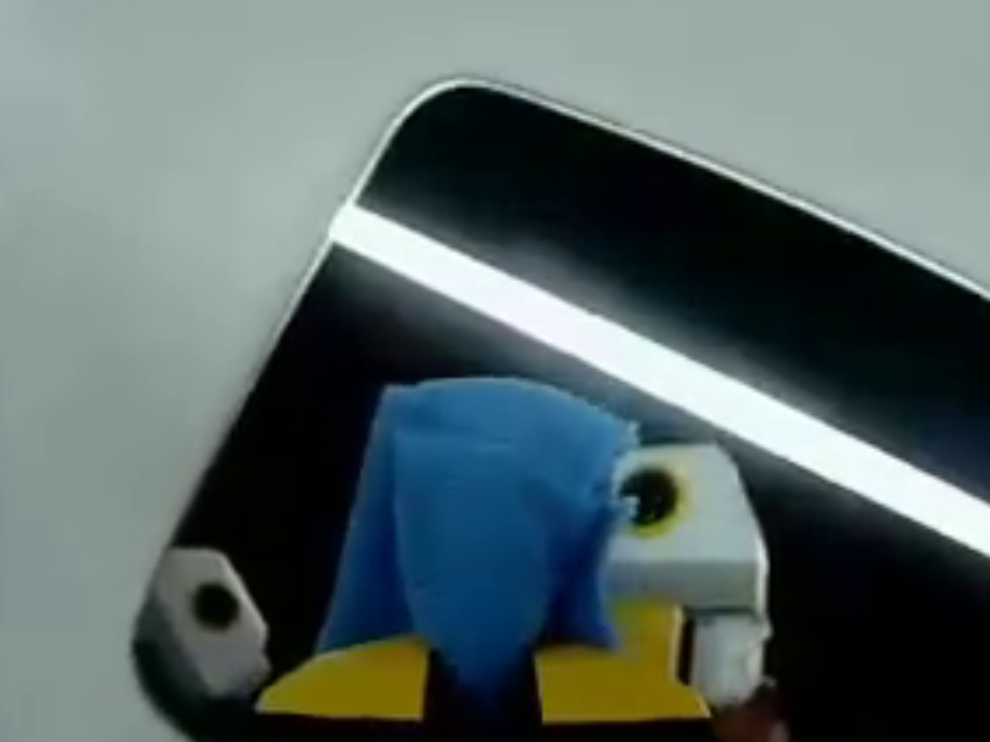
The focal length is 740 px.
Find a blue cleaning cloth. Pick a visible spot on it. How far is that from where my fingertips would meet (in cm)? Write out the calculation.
Where the fingertips would meet: pixel (512, 611), depth ≈ 12.8 cm
Blue cleaning cloth: pixel (484, 512), depth ≈ 10.5 cm
Ahead = object depth - fingertip depth = 10.5 - 12.8 = -2.3 cm
Right of the fingertips ≈ -0.6 cm
Down from the fingertips ≈ -2.6 cm
Straight-line distance = sqrt(ahead^2 + right^2 + down^2) = sqrt((-2.3)^2 + (-0.6)^2 + (-2.6)^2) = 3.5 cm
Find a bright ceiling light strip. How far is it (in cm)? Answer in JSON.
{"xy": [816, 449], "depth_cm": 12.3}
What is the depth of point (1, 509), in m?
0.173
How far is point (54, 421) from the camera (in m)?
0.175
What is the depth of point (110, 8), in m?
0.211
